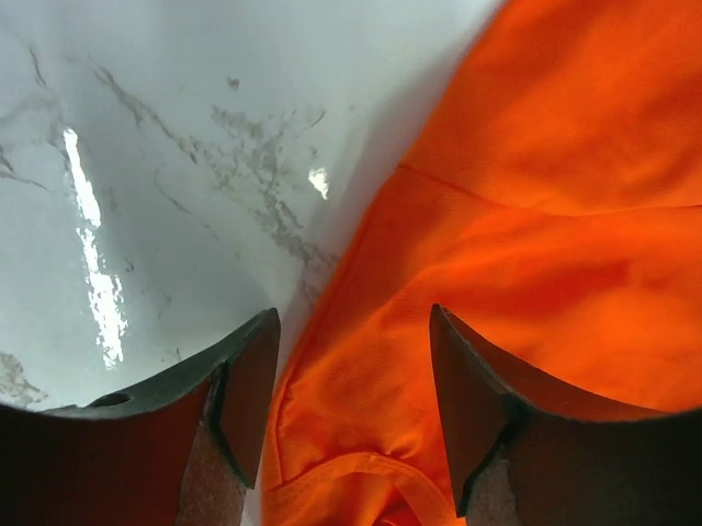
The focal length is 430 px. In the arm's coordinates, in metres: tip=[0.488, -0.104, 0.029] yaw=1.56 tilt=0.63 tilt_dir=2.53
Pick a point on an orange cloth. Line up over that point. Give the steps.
Orange cloth: at (540, 213)
Going straight down, the gripper lands at: (343, 307)
Error right in the picture ≈ 0.079 m
Error up in the picture ≈ 0.030 m
Picture right, in the arm's axes = (cos(yaw), sin(yaw)) = (cos(1.56), sin(1.56)) = (0.011, 1.000)
Picture up, in the arm's axes = (-sin(yaw), cos(yaw)) = (-1.000, 0.011)
Move = error right · picture right + error up · picture up = 0.079 · (0.011, 1.000) + 0.030 · (-1.000, 0.011) = (-0.029, 0.079) m
New position = tip + move = (0.488, -0.104) + (-0.029, 0.079) = (0.459, -0.025) m
Distance to move = √((-0.029)² + 0.079²) = 0.084 m
Already lined up (within 0.02 m)? 0.084 ≥ 0.02, so no
